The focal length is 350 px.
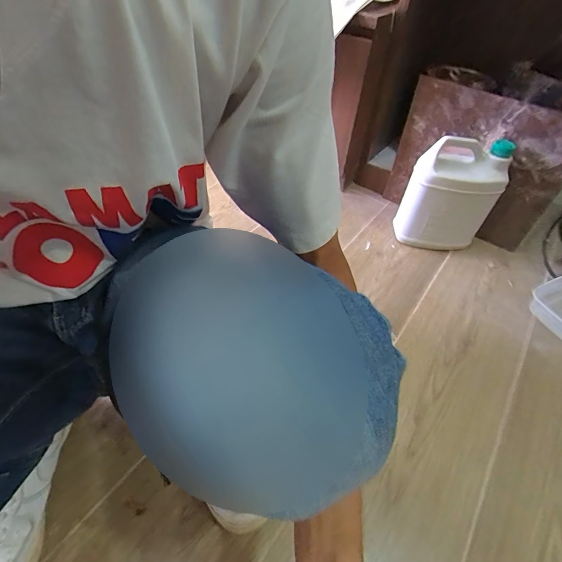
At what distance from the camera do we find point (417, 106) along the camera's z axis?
803 mm

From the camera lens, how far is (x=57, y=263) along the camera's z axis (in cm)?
28.8

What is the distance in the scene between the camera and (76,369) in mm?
334

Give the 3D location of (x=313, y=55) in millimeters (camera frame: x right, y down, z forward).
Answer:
(18, -127, 196)

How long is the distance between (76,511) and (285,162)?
1.654ft

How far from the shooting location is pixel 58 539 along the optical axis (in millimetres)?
423

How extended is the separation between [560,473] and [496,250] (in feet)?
1.694

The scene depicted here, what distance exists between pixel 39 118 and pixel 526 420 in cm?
77.5

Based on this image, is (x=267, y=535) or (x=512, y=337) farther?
(x=512, y=337)

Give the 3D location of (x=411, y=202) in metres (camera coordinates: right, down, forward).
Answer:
(0.299, -0.179, 0.797)

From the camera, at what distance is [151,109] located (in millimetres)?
180

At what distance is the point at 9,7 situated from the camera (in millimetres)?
128

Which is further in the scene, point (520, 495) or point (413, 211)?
point (413, 211)

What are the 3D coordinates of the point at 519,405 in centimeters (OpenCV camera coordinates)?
(42.9, 22.4, 62.4)

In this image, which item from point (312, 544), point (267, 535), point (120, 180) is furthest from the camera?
point (267, 535)

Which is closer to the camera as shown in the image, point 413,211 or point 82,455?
point 82,455

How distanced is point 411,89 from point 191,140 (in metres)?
0.800

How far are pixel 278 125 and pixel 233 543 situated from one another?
481 millimetres

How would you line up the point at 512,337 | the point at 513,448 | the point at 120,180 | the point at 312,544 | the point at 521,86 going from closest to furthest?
the point at 120,180 → the point at 312,544 → the point at 513,448 → the point at 512,337 → the point at 521,86

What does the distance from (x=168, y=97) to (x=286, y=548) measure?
50.8 centimetres

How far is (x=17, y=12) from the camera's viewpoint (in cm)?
13.0

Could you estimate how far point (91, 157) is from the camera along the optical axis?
0.643ft

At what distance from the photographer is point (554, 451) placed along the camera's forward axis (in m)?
0.576
